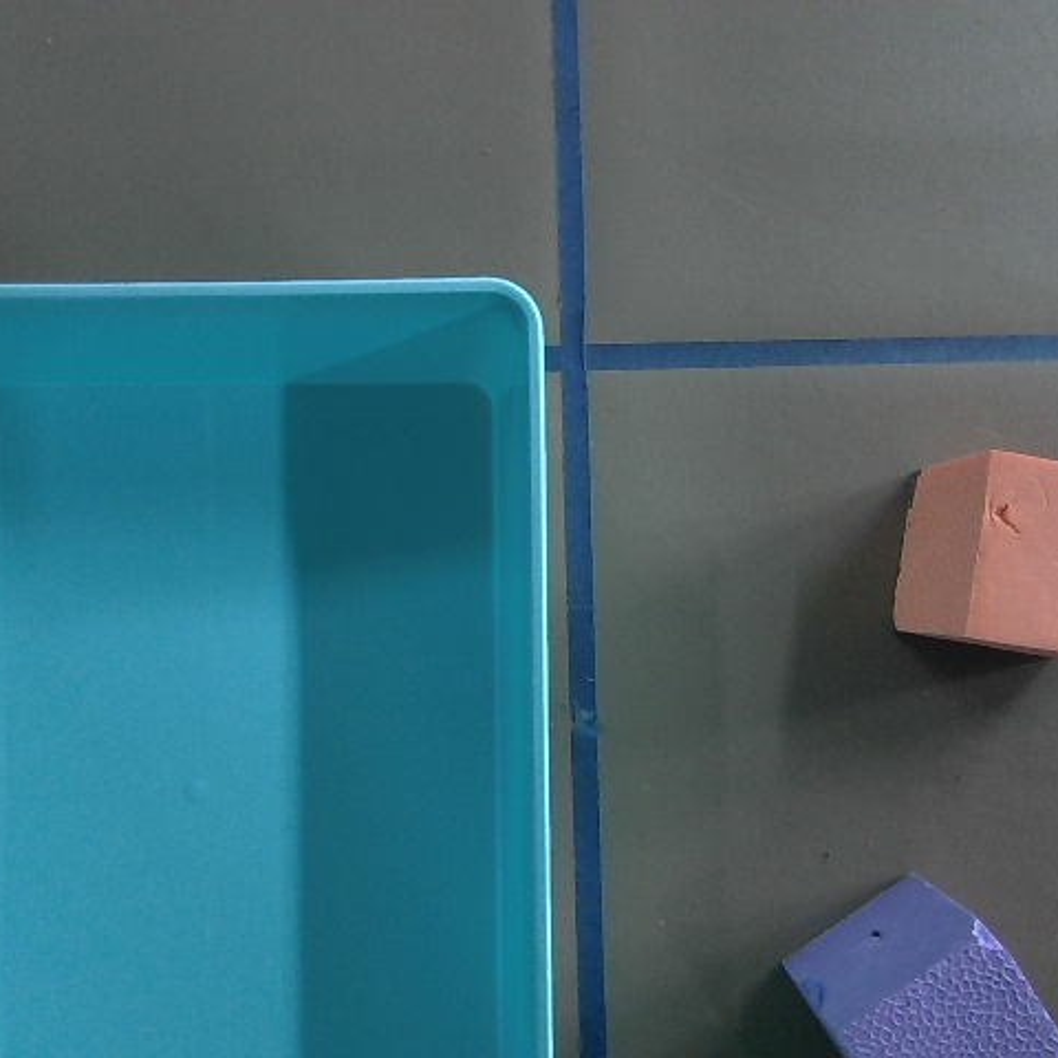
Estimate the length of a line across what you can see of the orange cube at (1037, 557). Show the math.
Physical size ≈ 6.1 cm
Opposite edges: (1023, 651), (1052, 462)
Size in pixels = √((1052 − 1023)² + (651 − 462)²) = 191 px
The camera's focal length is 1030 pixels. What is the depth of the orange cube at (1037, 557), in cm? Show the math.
Depth = focal length × physical size ÷ size in pixels = 1030 × 6.1 ÷ 191 = 32.9 cm
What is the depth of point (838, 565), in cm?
38.1
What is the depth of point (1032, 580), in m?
0.324
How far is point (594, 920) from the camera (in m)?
0.375
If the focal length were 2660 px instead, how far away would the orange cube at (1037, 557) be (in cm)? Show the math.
Depth = focal length × physical size ÷ size in pixels = 2660 × 6.1 ÷ 191 = 85.0 cm
